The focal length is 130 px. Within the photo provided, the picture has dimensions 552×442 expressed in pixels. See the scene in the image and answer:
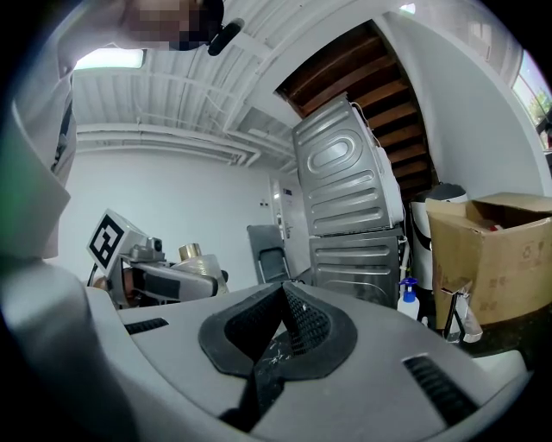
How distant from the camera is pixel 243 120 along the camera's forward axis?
156.5 centimetres

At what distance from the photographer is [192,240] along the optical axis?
4.849 feet

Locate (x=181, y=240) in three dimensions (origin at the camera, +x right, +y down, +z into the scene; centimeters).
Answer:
(-124.9, 26.0, 138.9)

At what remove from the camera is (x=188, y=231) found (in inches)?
57.71

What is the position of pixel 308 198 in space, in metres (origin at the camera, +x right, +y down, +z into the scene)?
(0.171, -0.136, 0.801)

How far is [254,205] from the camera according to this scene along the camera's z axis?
2.219 m

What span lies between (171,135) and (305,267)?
3.208 metres

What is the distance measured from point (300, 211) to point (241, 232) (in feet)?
4.630

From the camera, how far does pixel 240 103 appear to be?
40.80 inches

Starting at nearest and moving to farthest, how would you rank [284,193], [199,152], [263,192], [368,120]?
1. [368,120]
2. [199,152]
3. [263,192]
4. [284,193]

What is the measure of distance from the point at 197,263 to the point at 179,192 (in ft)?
6.205

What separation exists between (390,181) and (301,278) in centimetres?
235.7

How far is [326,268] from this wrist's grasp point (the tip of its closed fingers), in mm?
709

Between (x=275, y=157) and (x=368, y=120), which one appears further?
(x=275, y=157)

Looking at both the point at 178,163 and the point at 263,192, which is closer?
the point at 178,163

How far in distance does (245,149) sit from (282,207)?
122.7 centimetres

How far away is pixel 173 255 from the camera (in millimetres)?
1288

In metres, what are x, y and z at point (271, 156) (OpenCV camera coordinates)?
(-0.210, -1.345, 2.607)

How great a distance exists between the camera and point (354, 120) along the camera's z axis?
1.789 feet

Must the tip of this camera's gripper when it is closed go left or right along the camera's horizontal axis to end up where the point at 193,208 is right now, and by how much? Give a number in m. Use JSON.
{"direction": "left", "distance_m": 1.178}

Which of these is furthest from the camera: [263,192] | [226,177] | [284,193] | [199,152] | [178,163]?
[284,193]

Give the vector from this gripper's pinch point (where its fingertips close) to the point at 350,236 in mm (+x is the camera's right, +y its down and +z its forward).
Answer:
(360, 30, 507)

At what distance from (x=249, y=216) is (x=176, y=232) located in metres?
1.112

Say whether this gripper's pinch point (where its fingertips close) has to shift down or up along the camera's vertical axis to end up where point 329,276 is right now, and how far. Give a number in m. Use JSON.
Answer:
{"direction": "down", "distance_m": 0.280}

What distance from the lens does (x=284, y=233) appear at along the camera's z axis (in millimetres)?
2398

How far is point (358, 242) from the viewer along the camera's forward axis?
1.916 feet
